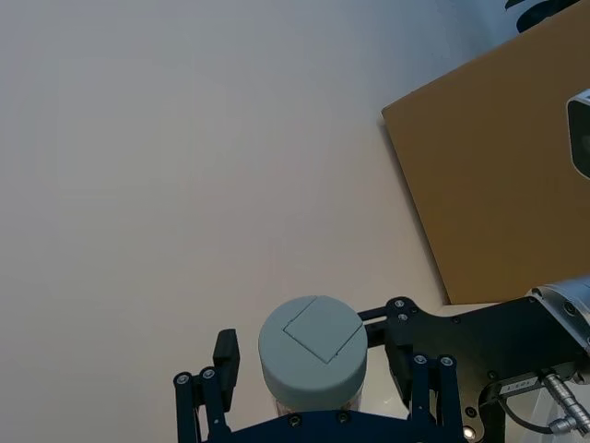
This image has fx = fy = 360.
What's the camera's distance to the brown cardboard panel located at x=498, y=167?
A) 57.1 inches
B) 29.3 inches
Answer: B)
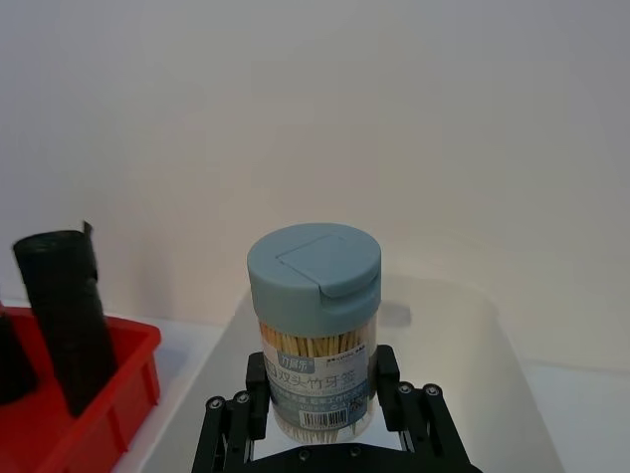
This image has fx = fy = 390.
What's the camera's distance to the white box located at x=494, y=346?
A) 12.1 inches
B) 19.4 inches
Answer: A)
